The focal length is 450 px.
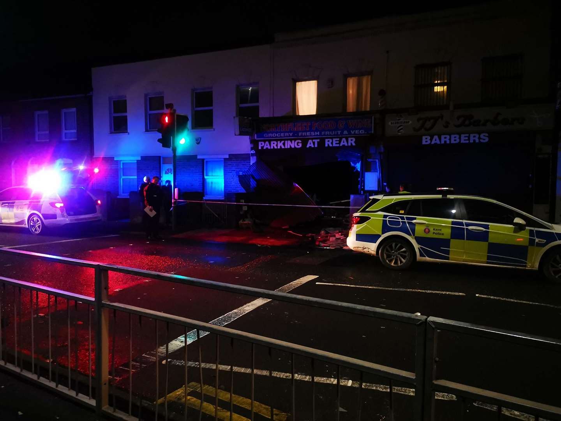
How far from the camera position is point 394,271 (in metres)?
8.94

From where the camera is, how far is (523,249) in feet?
26.5

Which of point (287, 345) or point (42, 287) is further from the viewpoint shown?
point (42, 287)

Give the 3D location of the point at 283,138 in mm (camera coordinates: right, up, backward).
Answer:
(91, 2556, -16016)

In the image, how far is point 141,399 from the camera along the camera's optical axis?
3344 mm

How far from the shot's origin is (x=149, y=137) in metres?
19.6

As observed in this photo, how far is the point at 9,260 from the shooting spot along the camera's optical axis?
963cm

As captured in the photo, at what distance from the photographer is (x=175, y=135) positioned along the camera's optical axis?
1480cm

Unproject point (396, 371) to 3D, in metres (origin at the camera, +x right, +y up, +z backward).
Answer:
(0.59, -0.81, -2.27)

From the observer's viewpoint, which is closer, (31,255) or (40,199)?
(31,255)

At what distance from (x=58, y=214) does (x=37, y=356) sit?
11.0 m

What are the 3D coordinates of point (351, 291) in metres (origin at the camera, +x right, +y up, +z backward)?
(1.17, -1.33, -7.34)

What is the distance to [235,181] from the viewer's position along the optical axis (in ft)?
59.4

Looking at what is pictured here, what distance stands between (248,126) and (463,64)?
7506 mm

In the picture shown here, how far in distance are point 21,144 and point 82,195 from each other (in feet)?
34.5

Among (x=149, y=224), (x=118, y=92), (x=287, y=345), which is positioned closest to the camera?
(x=287, y=345)

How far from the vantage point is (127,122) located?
2027cm

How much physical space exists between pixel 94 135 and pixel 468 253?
17979mm

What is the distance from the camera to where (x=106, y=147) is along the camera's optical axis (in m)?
20.6

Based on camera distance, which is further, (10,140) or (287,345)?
(10,140)

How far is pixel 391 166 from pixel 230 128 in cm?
661

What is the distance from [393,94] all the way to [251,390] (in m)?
14.3

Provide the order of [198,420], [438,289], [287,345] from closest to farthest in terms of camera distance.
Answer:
[287,345] < [198,420] < [438,289]
